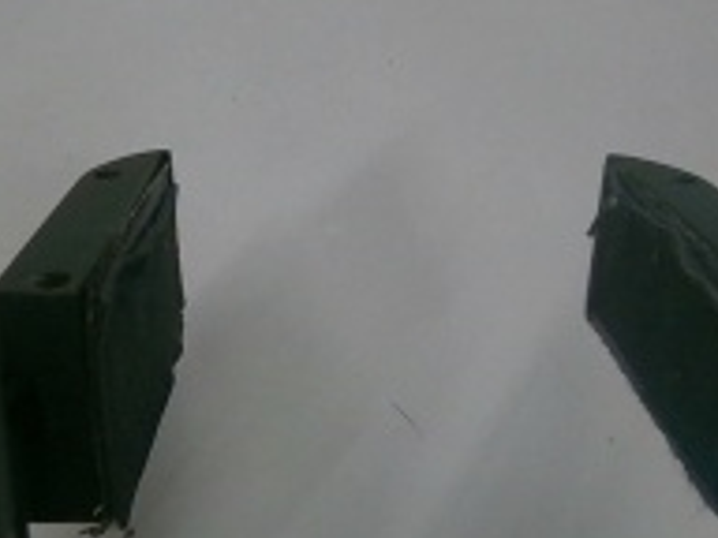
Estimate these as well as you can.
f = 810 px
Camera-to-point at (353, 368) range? Approximately 13.4 centimeters.
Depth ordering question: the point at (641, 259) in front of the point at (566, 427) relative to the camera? Yes.
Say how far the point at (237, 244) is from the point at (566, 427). Approximately 6.3 centimeters.
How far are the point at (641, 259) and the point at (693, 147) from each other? Approximately 8.2 centimeters.
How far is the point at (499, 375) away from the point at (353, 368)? Approximately 2.5 centimeters.
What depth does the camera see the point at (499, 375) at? Approximately 13.9 centimeters.
